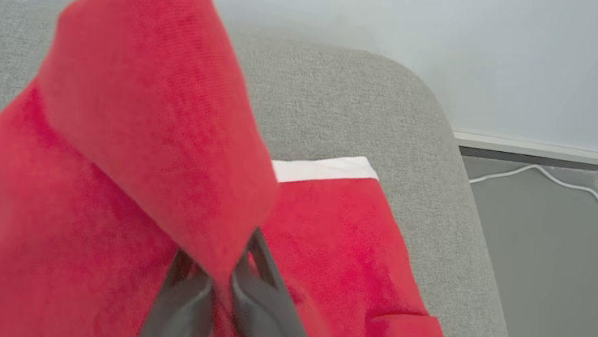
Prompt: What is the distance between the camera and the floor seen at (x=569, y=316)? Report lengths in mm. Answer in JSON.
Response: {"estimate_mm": 881}

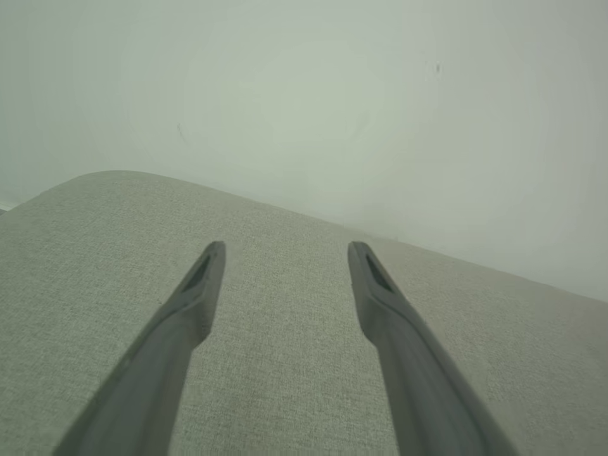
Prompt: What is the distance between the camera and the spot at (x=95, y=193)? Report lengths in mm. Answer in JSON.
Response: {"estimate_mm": 352}

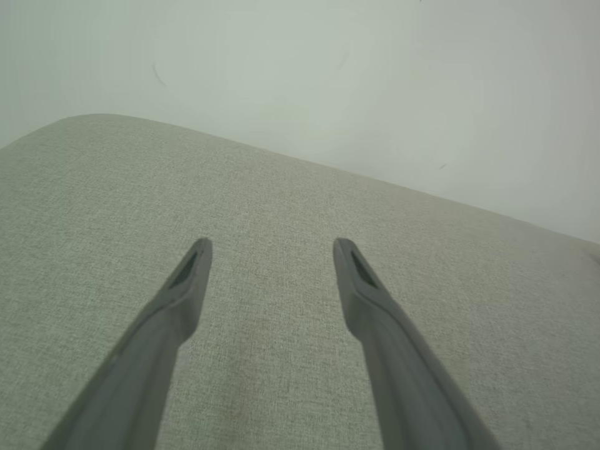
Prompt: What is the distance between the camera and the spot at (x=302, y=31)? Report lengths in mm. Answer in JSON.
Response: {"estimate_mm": 480}

